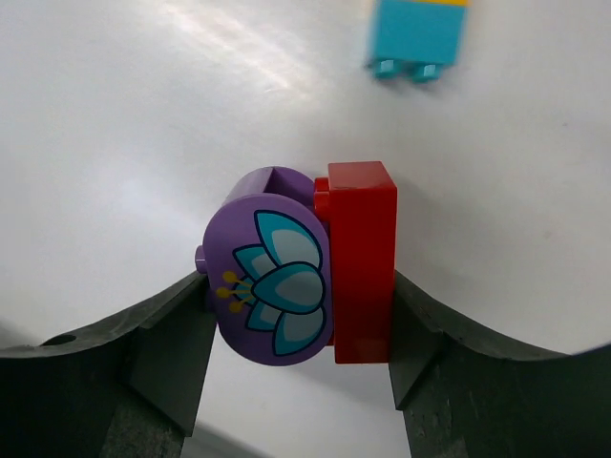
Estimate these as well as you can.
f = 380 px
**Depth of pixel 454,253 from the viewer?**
It's about 19 centimeters away.

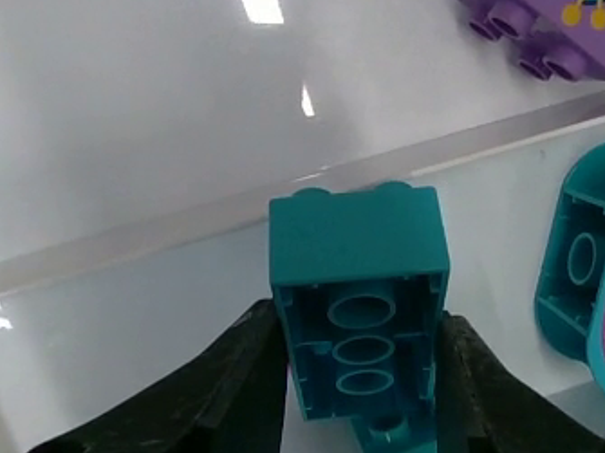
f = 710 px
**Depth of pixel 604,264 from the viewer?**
It's about 16 centimeters away.

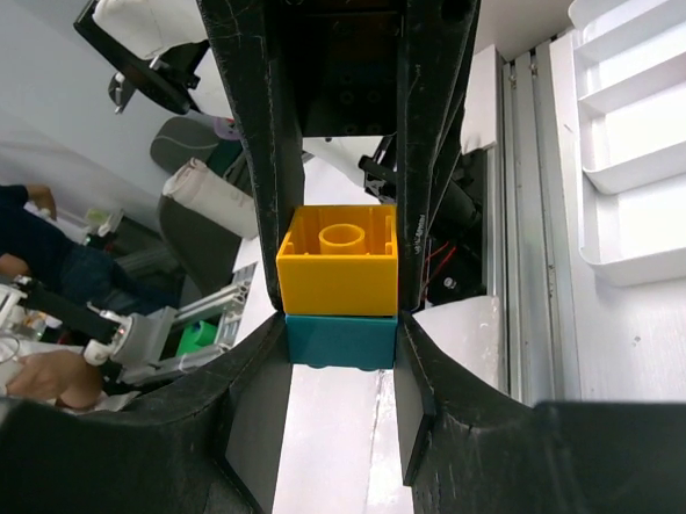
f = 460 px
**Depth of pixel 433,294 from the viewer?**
It's about 50 centimeters away.

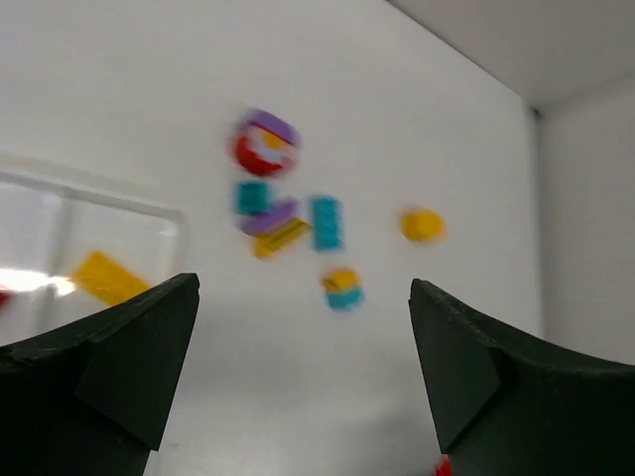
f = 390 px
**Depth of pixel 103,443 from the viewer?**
It's about 9 centimeters away.

